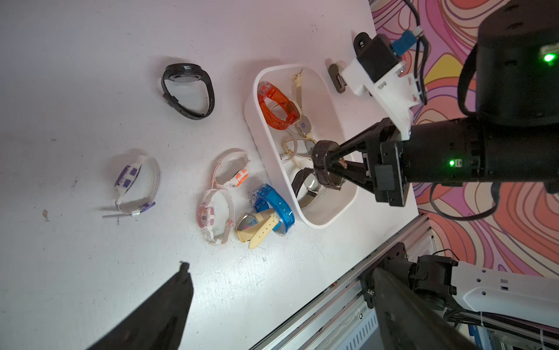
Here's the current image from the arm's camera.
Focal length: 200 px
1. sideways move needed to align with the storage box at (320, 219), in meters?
Close to 0.071 m to the right.
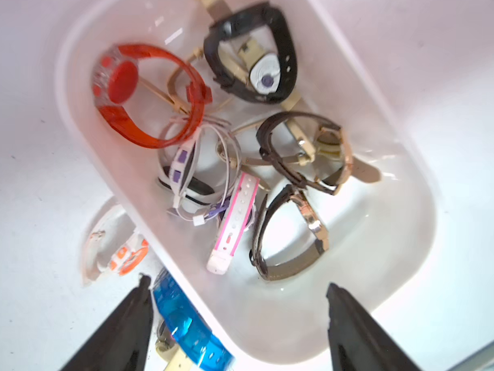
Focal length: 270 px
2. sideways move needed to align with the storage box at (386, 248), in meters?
Close to 0.111 m to the right.
